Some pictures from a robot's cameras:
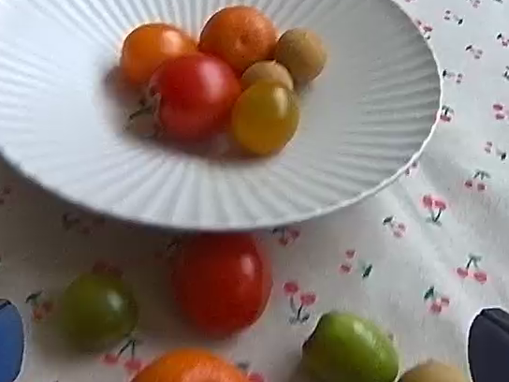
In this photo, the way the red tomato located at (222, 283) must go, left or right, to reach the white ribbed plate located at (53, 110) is left.
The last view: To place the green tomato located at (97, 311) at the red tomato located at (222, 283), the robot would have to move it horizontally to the right in the image.
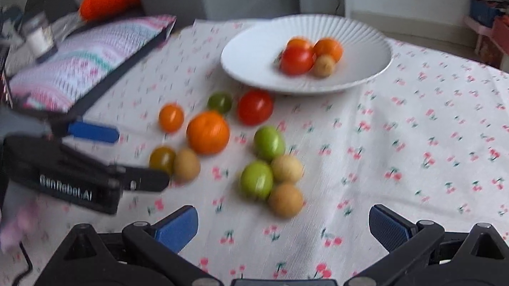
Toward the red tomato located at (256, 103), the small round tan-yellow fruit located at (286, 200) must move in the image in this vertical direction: up.
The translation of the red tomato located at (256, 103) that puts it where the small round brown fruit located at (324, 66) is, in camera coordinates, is 0.074 m right, 0.050 m up and 0.038 m forward.
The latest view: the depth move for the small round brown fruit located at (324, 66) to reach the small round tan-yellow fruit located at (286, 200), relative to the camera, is closer
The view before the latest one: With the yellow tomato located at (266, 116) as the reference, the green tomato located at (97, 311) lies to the left in the picture.
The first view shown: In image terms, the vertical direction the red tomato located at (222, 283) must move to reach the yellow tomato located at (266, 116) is up.
